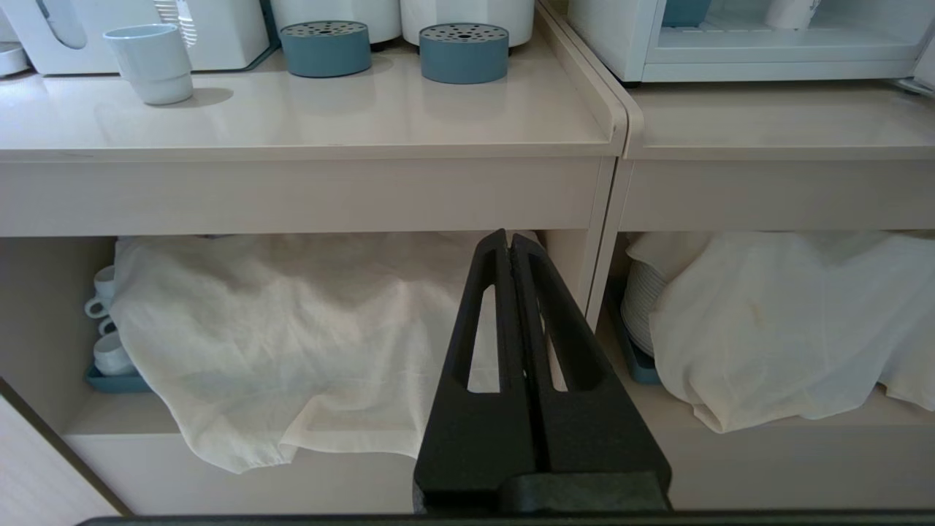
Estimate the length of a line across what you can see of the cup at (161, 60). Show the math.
Actual span ≈ 7.4 cm
Edges: (120, 73), (186, 53)
Span in pixels = √((186 − 120)² + (73 − 53)²) = 69 px
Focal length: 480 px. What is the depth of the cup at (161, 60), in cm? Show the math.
Depth = focal length × actual span ÷ span in pixels = 480 × 7.4 ÷ 69 = 51.5 cm
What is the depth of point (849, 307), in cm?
73.4
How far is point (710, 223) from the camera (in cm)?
53.0
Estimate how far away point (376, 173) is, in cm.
48.5
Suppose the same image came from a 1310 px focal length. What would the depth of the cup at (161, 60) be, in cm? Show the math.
Depth = focal length × actual span ÷ span in pixels = 1310 × 7.4 ÷ 69 = 140.5 cm
